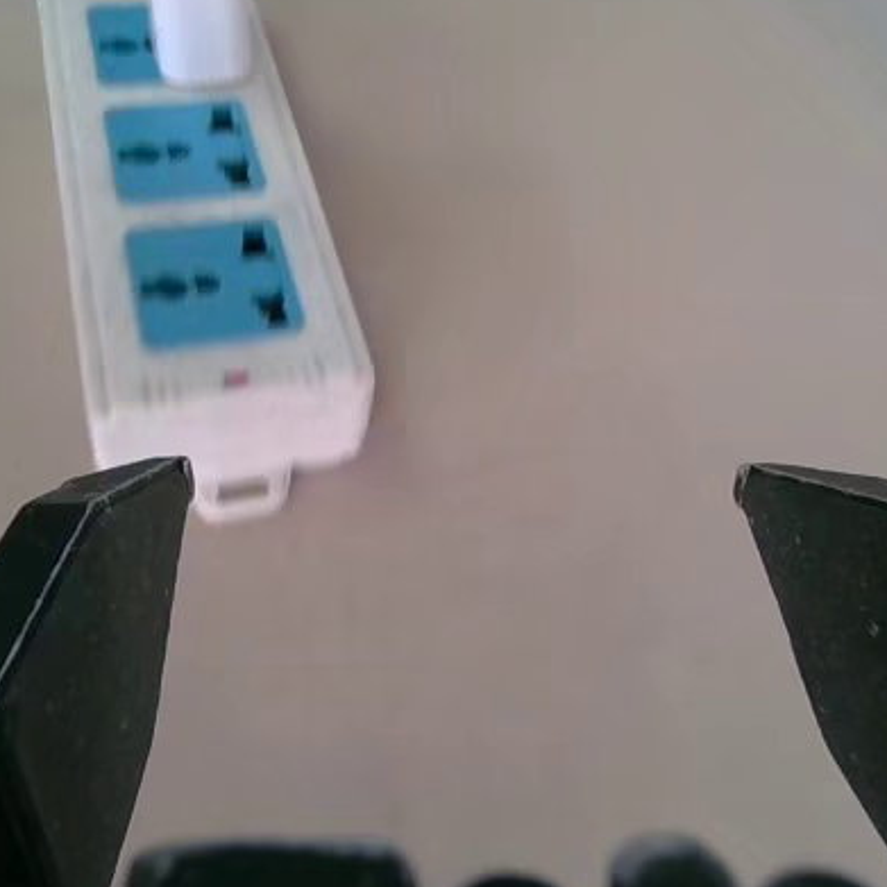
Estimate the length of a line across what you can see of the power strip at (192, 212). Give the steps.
True size ≈ 5.6 cm
Edges: (67, 229), (317, 196)
Apparent size = √((317 - 67)² + (229 - 196)²) = 252 px
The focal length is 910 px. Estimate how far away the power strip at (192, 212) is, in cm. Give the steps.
Distance from the camera = focal length · true size / apparent size = 910 · 5.6 / 252 = 20.2 cm
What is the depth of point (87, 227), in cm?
19.6
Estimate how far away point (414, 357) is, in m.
0.237
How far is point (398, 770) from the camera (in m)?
0.179
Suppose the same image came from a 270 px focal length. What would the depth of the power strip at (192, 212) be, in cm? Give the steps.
Distance from the camera = focal length · true size / apparent size = 270 · 5.6 / 252 = 6.0 cm
